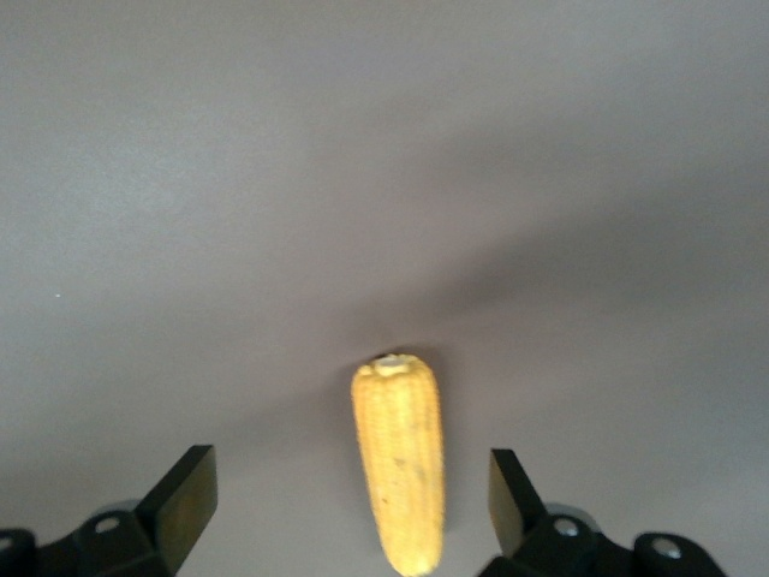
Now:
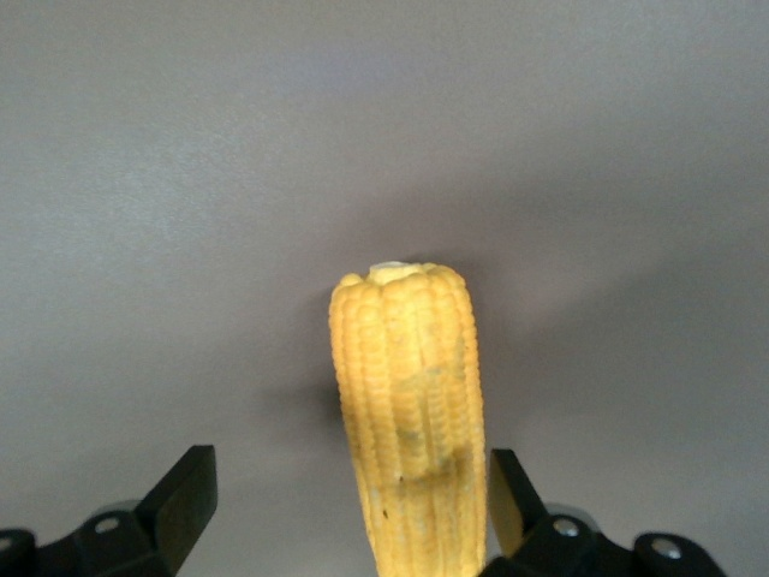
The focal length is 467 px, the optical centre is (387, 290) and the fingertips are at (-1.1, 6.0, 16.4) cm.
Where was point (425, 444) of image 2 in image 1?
[409, 466]
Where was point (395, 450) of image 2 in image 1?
[392, 468]
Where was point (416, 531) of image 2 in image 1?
[402, 510]
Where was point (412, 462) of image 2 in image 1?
[401, 474]
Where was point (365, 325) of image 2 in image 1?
[375, 402]
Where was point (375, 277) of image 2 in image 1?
[379, 370]
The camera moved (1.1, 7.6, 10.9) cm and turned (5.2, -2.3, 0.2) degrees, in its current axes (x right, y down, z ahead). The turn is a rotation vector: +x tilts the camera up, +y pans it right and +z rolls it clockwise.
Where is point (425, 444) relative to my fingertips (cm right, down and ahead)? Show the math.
Same point in image 1: (409, 466)
Lens distortion: small
With the camera's turn undone = (409, 466) rotated by (-5.2, 2.3, -0.2) degrees = (430, 517)
Disparity in y = 517 − 444 = 73 px
Pixels from centre = 517 − 290 = 227 px
Depth = (focal length × move down − pixels from centre × move ahead) / disparity = (467 × 7.6 − 227 × 10.9) / 73 = (3549.2 − 2474.3) / 73 = 1074.9 / 73 = 14.7 cm
Right of the camera = (x − centre x) × depth / focal length = (425 − 387) × 14.7 / 467 = 1.2 cm
Down from the camera = (y − centre y) × depth / focal length = (444 − 290) × 14.7 / 467 = 4.8 cm
Offset = (right, down, depth) − fingertips = (1.2, 4.8, 14.7) − (-1.1, 6.0, 16.4) = (2.3, -1.2, -1.7) cm
Between the fingers? maybe
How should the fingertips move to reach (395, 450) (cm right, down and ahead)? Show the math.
Same point in image 1: (392, 468)
Lens distortion: small
With the camera's turn undone = (392, 468) rotated by (-5.2, 2.3, -0.2) degrees = (412, 519)
Disparity in y = 519 − 450 = 69 px
Pixels from centre = 519 − 290 = 229 px
Depth = (focal length × move down − pixels from centre × move ahead) / disparity = (467 × 7.6 − 229 × 10.9) / 69 = (3549.2 − 2496.1) / 69 = 1053.1 / 69 = 15.3 cm
Right of the camera = (x − centre x) × depth / focal length = (395 − 387) × 15.3 / 467 = 0.3 cm
Down from the camera = (y − centre y) × depth / focal length = (450 − 290) × 15.3 / 467 = 5.2 cm
Offset = (right, down, depth) − fingertips = (0.3, 5.2, 15.3) − (-1.1, 6.0, 16.4) = (1.4, -0.8, -1.1) cm
Between the fingers? yes
